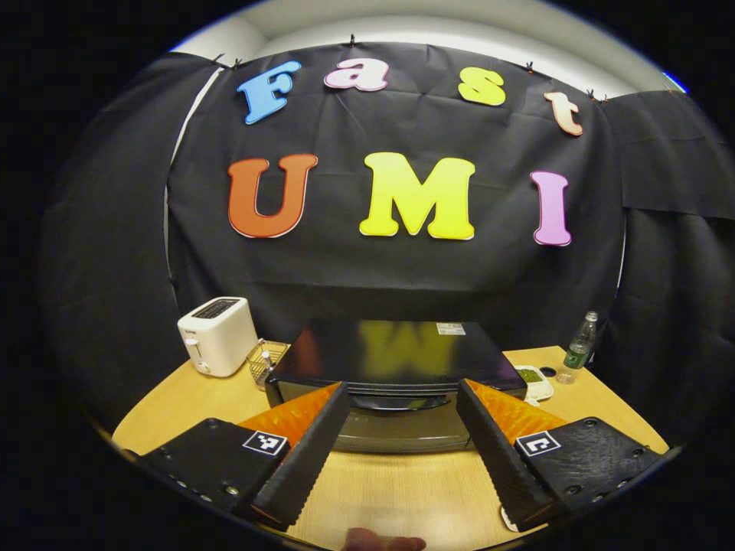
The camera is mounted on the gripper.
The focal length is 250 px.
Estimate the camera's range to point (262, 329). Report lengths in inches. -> Looks like 29.0 in.
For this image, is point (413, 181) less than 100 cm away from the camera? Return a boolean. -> true
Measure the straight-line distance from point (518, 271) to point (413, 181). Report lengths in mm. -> My estimate is 449 mm.
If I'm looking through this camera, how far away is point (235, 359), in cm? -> Its depth is about 49.7 cm.
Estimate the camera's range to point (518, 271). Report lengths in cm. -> 65.5 cm.
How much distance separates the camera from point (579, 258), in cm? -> The depth is 61.7 cm.
